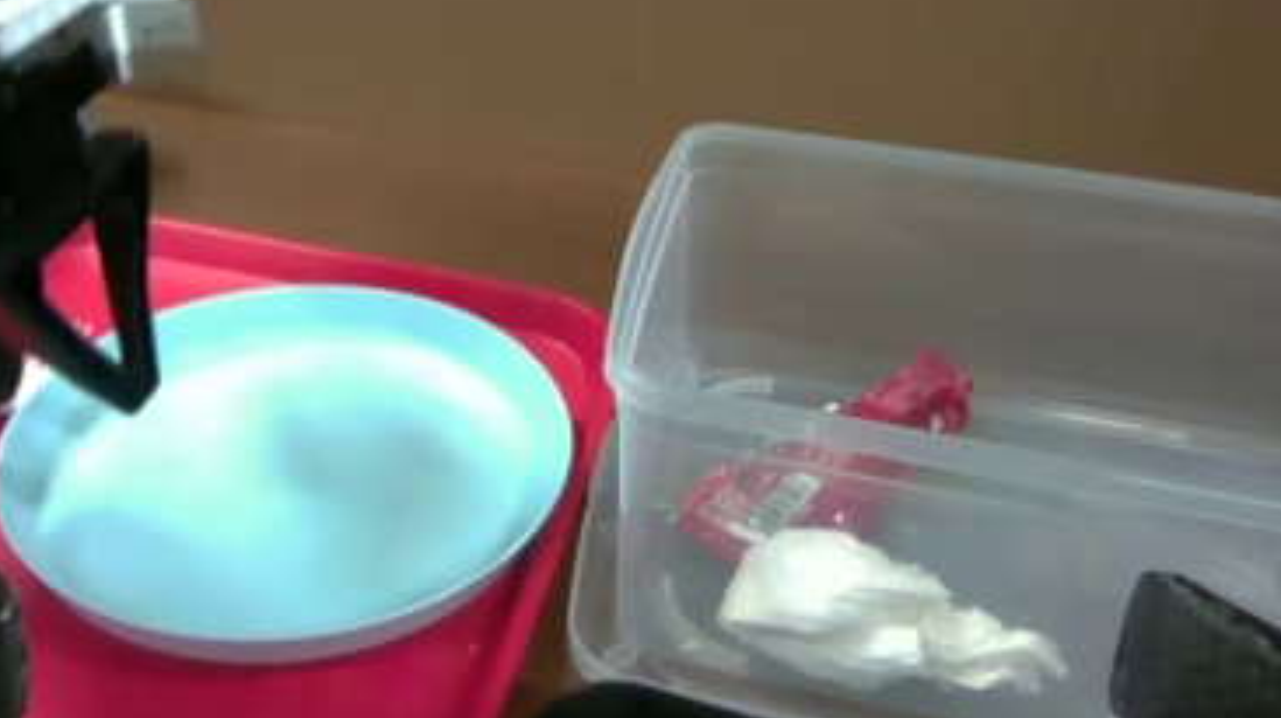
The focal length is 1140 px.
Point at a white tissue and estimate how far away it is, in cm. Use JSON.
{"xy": [841, 611], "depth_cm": 29.5}
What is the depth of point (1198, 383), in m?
0.42
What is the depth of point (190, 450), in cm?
39.1
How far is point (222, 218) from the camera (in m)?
0.56
